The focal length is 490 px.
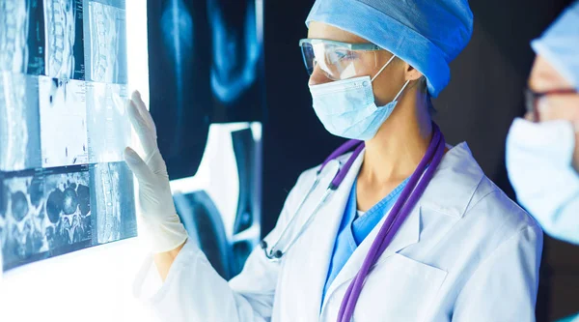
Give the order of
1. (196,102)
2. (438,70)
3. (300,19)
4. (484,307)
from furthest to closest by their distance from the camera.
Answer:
(300,19), (196,102), (438,70), (484,307)

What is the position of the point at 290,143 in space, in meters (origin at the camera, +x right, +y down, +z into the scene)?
(0.00, -0.06, 1.66)

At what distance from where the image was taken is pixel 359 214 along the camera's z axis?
3.89ft

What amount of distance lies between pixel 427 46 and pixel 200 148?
64 cm

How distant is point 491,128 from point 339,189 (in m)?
0.51

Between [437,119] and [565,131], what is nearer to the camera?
[565,131]

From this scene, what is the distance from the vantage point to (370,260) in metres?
1.02

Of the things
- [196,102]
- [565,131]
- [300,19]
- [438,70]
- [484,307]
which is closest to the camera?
[565,131]

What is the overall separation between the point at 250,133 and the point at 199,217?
336 millimetres

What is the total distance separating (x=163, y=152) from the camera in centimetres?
122

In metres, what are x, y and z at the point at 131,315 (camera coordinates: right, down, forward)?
(-0.35, 0.35, 1.11)

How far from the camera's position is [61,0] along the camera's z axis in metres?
0.88

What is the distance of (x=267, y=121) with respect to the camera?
5.28 ft

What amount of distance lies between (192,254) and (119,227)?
17cm

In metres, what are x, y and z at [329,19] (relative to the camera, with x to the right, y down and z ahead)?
(0.09, -0.31, 1.07)

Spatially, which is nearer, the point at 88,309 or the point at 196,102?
the point at 88,309

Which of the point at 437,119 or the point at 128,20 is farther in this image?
the point at 437,119

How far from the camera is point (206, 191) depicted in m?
1.38

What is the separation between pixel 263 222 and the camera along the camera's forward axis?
162 centimetres

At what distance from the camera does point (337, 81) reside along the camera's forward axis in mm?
1083

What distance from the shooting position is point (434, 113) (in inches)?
48.4

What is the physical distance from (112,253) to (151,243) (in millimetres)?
81

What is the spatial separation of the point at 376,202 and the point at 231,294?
408mm
